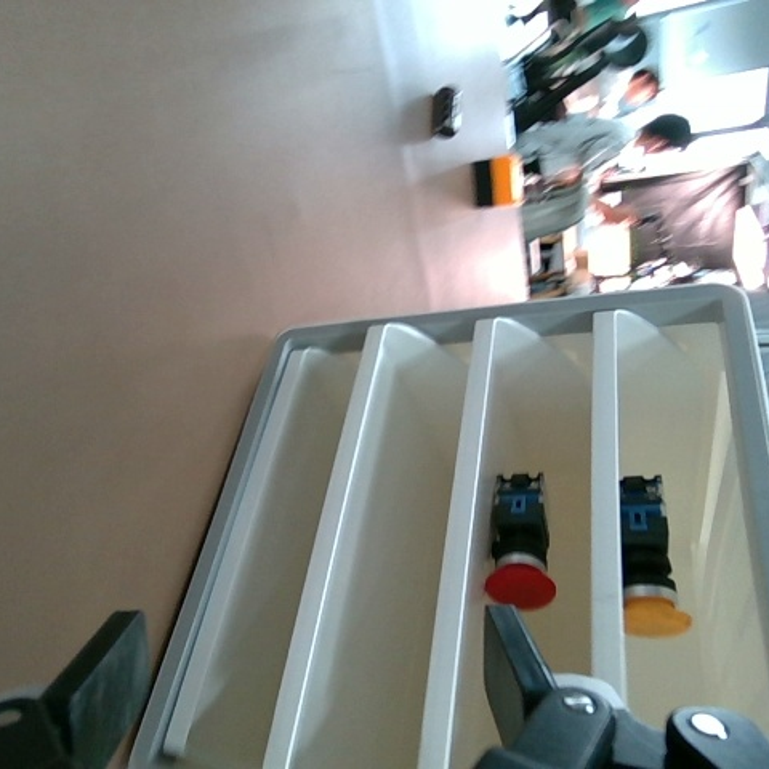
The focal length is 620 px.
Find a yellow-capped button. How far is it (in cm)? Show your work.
Pixel: (649, 564)
Edge pixels: (650, 478), (658, 637)
Size in the image = √((658 − 650)² + (637 − 478)²) = 159 px
Actual size ≈ 7.9 cm
Distance from the camera = focal length × actual size ÷ size in the image = 620 × 7.9 ÷ 159 = 30.8 cm
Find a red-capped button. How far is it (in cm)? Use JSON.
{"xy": [521, 550], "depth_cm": 34.7}
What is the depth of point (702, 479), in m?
0.355
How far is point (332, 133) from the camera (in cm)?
52.8
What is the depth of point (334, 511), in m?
0.322
